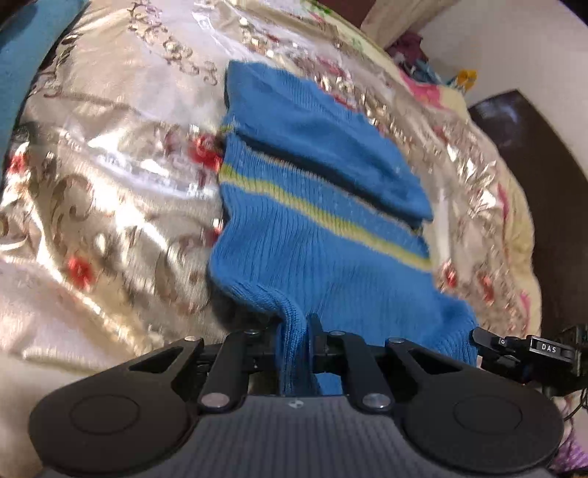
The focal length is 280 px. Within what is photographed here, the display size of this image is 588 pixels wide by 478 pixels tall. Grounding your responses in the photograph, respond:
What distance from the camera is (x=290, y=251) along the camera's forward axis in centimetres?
21.0

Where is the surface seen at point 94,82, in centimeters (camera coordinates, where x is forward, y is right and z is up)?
(15.3, -17.5, 15.0)

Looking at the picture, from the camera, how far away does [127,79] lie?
0.174m

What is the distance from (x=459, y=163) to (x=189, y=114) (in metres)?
0.939

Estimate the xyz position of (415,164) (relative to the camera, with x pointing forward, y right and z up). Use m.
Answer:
(0.529, 0.258, 0.196)

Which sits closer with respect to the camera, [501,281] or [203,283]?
[203,283]

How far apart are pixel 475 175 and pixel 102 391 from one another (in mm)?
1065

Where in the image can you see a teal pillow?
[22, 55]

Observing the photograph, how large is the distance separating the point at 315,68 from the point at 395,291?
42.5cm

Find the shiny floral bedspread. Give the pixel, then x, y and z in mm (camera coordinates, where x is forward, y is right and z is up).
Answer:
[110, 205], at (139, -115, 31)

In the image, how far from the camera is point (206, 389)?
0.064m

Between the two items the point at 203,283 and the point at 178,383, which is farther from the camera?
the point at 203,283

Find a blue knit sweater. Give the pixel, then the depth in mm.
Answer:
(315, 235), 237 mm

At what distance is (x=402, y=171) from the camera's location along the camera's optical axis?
43.8cm

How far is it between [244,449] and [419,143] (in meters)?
0.766

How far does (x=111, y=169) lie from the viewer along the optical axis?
147mm

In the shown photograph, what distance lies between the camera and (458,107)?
3.471 ft

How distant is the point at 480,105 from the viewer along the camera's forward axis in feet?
4.245

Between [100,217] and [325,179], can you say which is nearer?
[100,217]

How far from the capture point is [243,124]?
231mm
